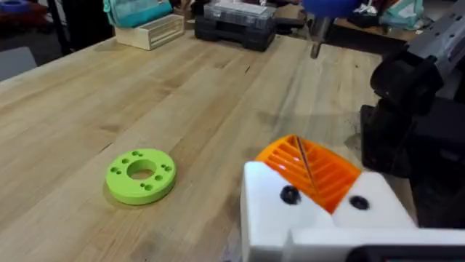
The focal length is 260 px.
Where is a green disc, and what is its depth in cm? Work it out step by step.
Location: (134, 191)
Endpoints: (106, 177), (174, 177)
Apparent span = 174 - 106 = 68 px
Real span ≈ 8.6 cm
Distance from the camera = focal length * real span / apparent span = 260 * 8.6 / 68 = 32.9 cm
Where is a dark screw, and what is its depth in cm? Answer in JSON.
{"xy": [359, 201], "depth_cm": 11.3}
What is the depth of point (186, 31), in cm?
87.9
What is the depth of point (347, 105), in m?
0.582
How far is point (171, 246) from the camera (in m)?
0.294
